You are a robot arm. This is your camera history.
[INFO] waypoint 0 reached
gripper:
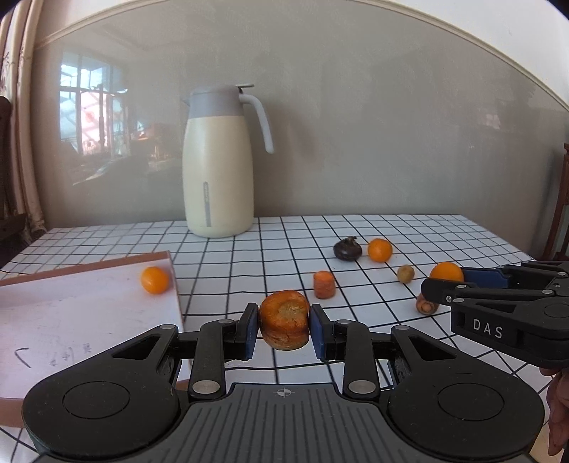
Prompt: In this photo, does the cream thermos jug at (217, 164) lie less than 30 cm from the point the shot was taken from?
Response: no

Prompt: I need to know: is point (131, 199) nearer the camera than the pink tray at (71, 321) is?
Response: no

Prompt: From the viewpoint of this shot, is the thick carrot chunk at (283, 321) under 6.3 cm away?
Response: no

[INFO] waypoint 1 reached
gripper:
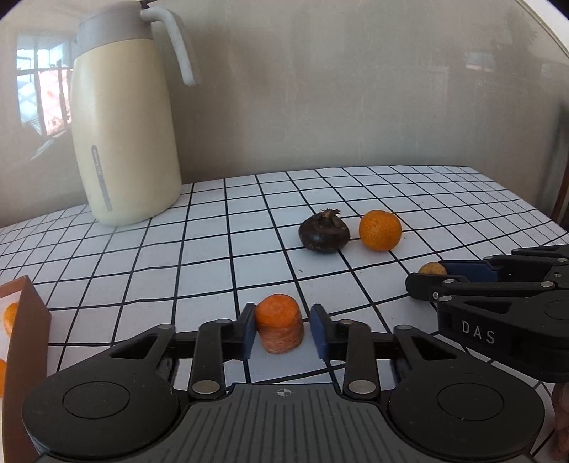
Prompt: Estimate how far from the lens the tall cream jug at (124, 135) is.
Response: Maybe 23.0 cm.

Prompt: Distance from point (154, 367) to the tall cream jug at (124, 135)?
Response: It's about 26.2 cm.

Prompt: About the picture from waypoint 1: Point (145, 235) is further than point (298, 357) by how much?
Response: About 11.4 cm further away.

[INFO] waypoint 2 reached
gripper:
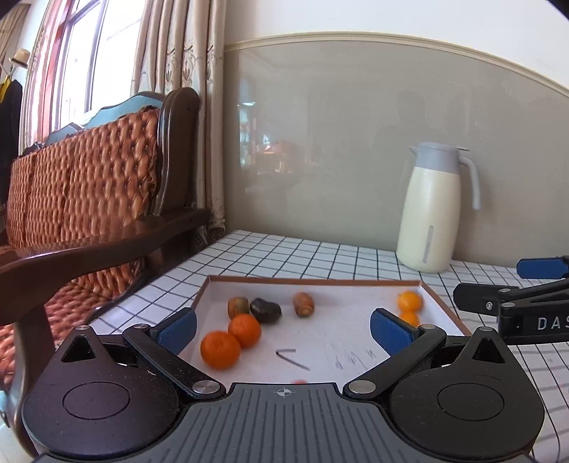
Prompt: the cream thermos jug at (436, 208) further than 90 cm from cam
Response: no

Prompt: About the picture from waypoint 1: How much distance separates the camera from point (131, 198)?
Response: 26.6 cm, roughly.

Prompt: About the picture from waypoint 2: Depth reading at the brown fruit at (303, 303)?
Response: About 36.1 cm from the camera.

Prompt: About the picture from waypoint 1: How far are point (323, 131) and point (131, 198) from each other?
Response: The distance is about 31.5 cm.

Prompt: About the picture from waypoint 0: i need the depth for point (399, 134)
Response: The camera is 57.2 cm from point (399, 134).

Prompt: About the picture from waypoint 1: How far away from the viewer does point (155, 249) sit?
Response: Approximately 24.4 cm.

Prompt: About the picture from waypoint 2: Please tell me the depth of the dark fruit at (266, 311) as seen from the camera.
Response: About 33.8 cm.

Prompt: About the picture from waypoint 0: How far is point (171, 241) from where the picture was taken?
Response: The camera is 46.1 cm from point (171, 241).

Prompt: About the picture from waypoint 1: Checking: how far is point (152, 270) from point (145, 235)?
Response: The distance is about 6.8 cm.

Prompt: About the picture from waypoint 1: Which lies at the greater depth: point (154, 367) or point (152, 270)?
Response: Point (152, 270).

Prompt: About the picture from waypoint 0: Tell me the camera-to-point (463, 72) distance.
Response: Roughly 50.3 cm from the viewpoint.

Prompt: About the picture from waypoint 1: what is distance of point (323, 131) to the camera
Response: Its depth is about 41.7 cm.

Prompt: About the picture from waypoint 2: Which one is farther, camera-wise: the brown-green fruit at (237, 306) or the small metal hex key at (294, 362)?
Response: The brown-green fruit is the farther one.

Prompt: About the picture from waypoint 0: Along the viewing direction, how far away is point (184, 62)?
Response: The depth is 45.5 cm.

